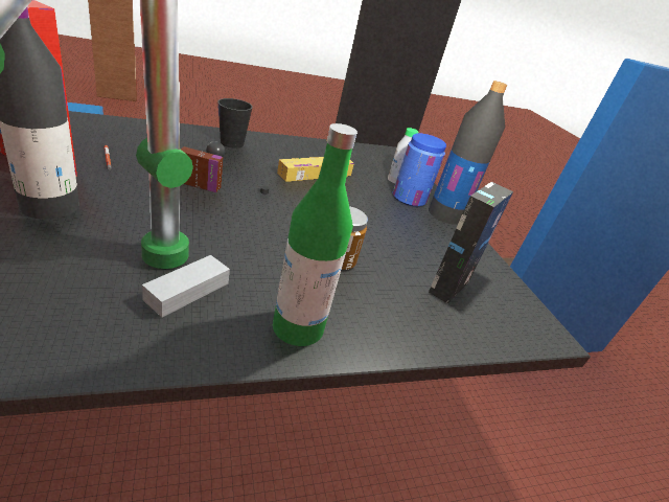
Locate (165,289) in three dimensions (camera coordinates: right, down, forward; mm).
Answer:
(-233, 53, 599)

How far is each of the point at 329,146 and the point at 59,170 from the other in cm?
48.1

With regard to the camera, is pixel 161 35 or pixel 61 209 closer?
pixel 161 35

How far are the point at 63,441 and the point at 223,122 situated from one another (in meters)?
0.97

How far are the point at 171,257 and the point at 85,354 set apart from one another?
189 millimetres

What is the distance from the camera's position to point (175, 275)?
0.62 metres

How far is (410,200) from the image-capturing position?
1.03 meters

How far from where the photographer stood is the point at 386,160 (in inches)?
49.25

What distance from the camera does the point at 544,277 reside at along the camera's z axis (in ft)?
5.13

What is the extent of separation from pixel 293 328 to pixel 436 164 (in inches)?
22.57

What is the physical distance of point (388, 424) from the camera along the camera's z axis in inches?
57.04

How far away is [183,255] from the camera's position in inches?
26.77

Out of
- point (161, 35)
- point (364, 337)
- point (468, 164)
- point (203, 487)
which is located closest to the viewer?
point (161, 35)

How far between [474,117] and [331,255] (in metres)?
0.55

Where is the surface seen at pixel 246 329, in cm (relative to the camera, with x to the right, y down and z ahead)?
(-12.4, 11.1, 60.8)

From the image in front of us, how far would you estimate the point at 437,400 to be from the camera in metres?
1.57

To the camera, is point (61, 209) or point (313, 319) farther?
point (61, 209)

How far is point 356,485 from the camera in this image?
1.26 metres

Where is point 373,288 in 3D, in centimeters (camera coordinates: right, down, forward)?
(6.8, 6.4, 74.8)

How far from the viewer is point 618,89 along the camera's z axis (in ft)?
3.94

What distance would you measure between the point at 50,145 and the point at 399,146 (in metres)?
0.74

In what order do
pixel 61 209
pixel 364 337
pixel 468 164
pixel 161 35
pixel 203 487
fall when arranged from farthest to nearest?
pixel 203 487, pixel 468 164, pixel 61 209, pixel 364 337, pixel 161 35

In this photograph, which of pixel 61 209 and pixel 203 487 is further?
pixel 203 487
